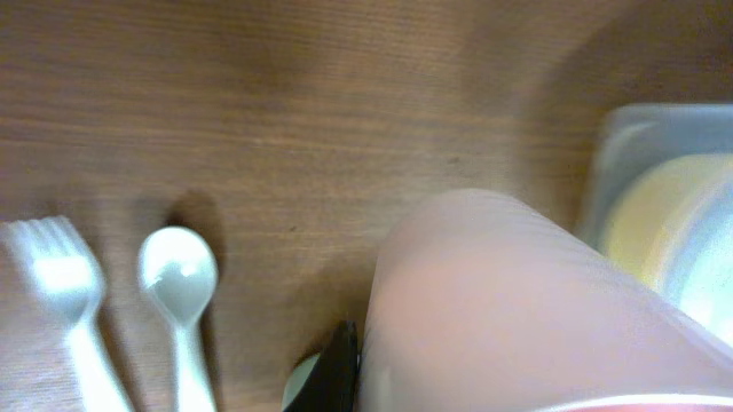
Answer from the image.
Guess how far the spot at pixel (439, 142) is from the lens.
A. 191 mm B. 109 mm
A.

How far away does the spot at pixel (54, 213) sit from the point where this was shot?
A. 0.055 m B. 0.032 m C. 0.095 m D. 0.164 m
D.

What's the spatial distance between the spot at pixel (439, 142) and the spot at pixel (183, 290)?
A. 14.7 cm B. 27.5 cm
A.

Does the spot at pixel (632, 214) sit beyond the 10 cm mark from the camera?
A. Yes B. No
A.

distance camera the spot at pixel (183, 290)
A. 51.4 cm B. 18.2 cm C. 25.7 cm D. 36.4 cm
B.

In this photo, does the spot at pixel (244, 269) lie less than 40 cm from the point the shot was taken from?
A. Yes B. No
A.

